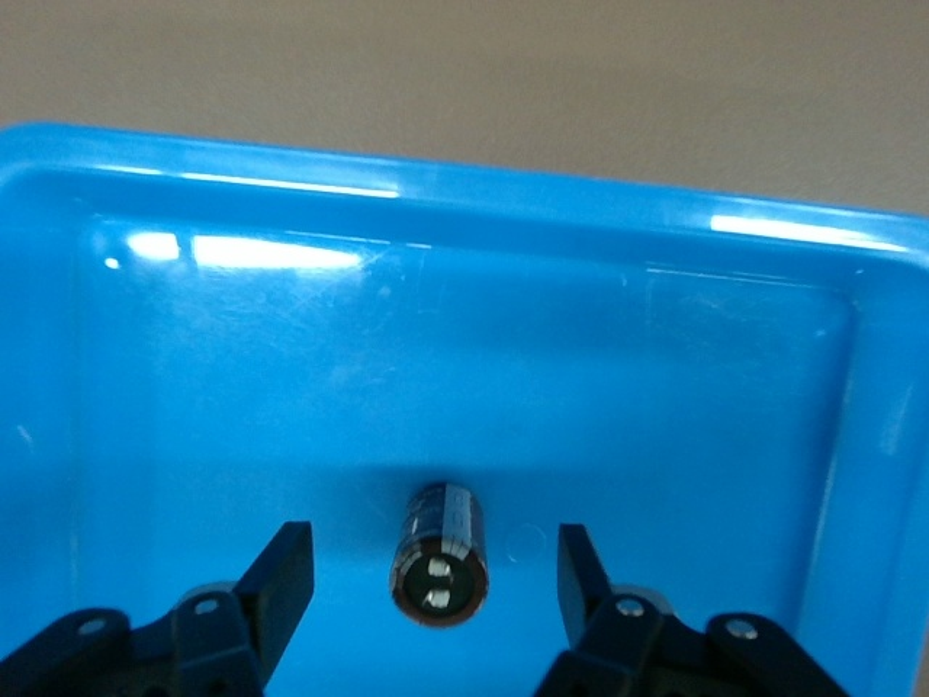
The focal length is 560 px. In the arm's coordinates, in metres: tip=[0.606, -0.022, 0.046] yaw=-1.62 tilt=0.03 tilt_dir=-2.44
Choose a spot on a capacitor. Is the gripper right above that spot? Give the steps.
Capacitor: at (437, 556)
Spot straight below the gripper: (435, 552)
Gap right in the image ≈ 0.001 m
Gap up in the image ≈ -0.001 m
Image right, in the arm's axes = (cos(yaw), sin(yaw)) = (cos(-1.62), sin(-1.62)) = (-0.049, -0.999)
Image up, in the arm's axes = (-sin(yaw), cos(yaw)) = (0.999, -0.049)
Move = gap right × image right + gap up × image up = 0.001 × (-0.049, -0.999) + (-0.001) × (0.999, -0.049) = (-0.001, -0.001) m
New position = tip + move = (0.606, -0.022) + (-0.001, -0.001) = (0.605, -0.023) m
Length of the move = √((-0.001)² + (-0.001)²) = 0.001 m
Lined up (within 0.02 m)? 0.001 < 0.02, so yes
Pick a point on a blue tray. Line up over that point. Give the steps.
Blue tray: at (174, 379)
Spot straight below the gripper: (435, 552)
Gap right in the image ≈ -0.097 m
Gap up in the image ≈ 0.050 m
Image right, in the arm's axes = (cos(yaw), sin(yaw)) = (cos(-1.62), sin(-1.62)) = (-0.049, -0.999)
Image up, in the arm's axes = (-sin(yaw), cos(yaw)) = (0.999, -0.049)
Move = gap right × image right + gap up × image up = -0.097 × (-0.049, -0.999) + 0.050 × (0.999, -0.049) = (0.055, 0.094) m
New position = tip + move = (0.606, -0.022) + (0.055, 0.094) = (0.661, 0.072) m
Length of the move = √(0.055² + 0.094²) = 0.109 m
Lined up to begin with (within 0.02 m)? 0.109 ≥ 0.02, so no
